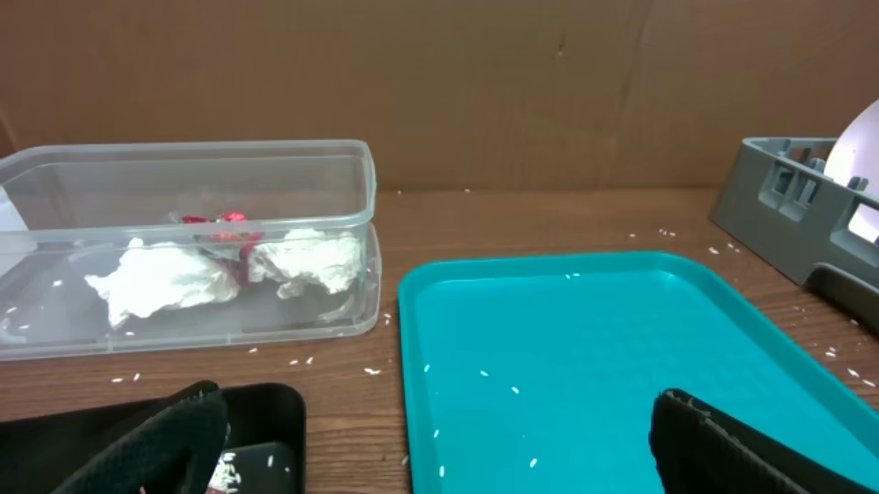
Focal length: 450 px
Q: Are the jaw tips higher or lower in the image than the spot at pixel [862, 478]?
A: higher
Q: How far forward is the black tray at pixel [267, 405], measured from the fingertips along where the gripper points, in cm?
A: 12.0
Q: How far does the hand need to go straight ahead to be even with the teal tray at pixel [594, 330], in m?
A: 0.232
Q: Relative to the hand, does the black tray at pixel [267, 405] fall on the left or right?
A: left
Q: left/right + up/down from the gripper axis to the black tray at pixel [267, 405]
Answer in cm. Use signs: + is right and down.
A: [-10.0, 12.3]
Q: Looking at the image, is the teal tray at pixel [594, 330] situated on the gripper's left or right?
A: right
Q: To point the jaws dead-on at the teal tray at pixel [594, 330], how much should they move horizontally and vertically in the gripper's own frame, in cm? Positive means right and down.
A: [12.7, 15.2]
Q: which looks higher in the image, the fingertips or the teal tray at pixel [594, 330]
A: the teal tray at pixel [594, 330]
